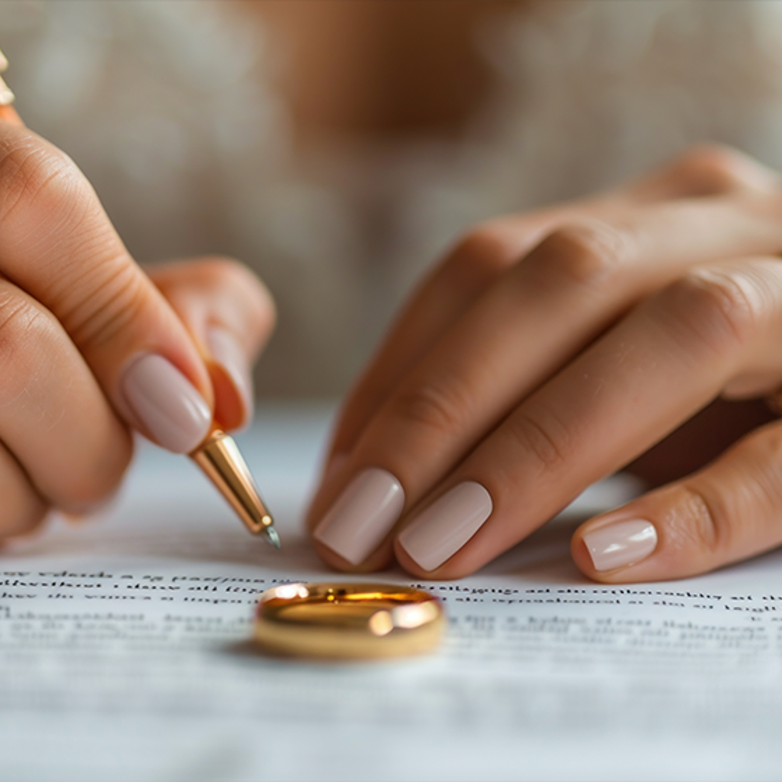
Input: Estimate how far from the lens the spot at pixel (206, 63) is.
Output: 499 mm.
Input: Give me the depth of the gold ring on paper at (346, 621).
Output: 199 mm.
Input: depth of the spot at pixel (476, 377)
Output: 253 mm.
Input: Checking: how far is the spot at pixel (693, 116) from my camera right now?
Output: 483 mm.
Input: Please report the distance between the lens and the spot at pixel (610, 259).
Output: 263 mm.
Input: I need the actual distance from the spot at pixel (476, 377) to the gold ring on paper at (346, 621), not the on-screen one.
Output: 63 mm.
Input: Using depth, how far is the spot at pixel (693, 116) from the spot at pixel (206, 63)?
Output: 131 mm.
